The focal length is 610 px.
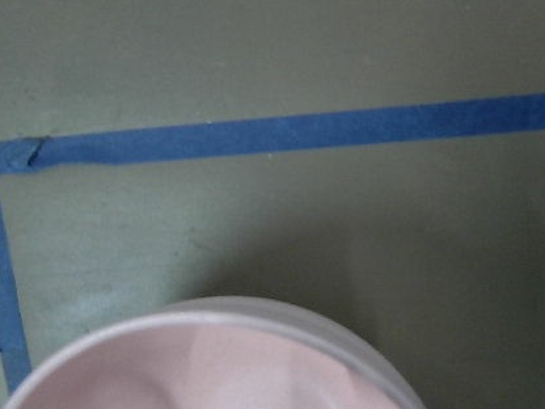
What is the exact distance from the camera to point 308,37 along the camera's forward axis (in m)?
0.168

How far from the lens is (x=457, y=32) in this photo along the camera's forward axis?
0.160 meters

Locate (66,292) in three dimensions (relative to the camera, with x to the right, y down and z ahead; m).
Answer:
(-0.064, 0.028, 0.197)

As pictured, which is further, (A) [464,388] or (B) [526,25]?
(A) [464,388]

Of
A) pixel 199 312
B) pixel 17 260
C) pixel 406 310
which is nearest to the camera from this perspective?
pixel 199 312

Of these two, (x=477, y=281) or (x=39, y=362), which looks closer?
(x=477, y=281)

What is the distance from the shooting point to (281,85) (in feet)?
0.563

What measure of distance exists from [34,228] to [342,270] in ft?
0.314

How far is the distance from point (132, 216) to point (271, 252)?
0.043m

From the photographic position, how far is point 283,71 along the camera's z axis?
6.73 inches

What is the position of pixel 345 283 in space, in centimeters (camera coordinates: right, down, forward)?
(2.2, 2.4, 17.9)

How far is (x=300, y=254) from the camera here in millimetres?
180

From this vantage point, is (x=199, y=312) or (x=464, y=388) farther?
(x=464, y=388)

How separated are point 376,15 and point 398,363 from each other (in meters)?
0.101

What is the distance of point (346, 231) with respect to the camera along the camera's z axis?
176 millimetres

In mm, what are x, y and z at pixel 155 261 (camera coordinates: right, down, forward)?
(-35, 17, 189)

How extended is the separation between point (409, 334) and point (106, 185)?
10.1 cm

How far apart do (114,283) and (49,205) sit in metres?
0.031

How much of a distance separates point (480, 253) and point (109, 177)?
0.364 feet

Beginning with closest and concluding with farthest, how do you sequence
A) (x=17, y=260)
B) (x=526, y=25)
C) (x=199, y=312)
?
(x=199, y=312), (x=526, y=25), (x=17, y=260)

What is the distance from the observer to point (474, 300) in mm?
172

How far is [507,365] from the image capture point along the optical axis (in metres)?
0.173

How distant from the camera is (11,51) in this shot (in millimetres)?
186
